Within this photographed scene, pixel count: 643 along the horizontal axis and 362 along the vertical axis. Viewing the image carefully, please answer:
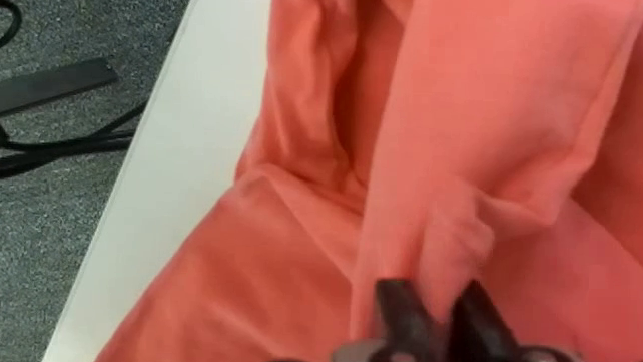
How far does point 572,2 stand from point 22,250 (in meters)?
1.348

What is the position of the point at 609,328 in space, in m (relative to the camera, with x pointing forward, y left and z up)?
(0.223, -0.086, -0.045)

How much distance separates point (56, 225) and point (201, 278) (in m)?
1.119

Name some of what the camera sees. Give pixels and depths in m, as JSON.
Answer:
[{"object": "red cloth", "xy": [526, 51], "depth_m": 0.172}]

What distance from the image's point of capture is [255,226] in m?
0.266

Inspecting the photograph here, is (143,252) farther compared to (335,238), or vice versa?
(143,252)

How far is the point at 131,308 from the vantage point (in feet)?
0.981

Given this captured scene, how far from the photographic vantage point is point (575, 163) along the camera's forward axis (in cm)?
17.9

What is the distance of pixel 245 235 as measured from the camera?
0.883ft

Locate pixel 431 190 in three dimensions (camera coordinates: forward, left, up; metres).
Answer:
(0.170, -0.025, -0.002)

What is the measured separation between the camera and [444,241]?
0.161 meters

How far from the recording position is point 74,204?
1.283 m

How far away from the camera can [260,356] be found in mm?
284

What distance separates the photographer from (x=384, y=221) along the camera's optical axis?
6.86 inches

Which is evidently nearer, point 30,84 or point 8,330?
point 30,84

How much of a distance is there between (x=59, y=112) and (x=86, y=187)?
133 mm

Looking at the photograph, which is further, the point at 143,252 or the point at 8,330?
the point at 8,330

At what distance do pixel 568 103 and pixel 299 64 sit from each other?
0.092 metres
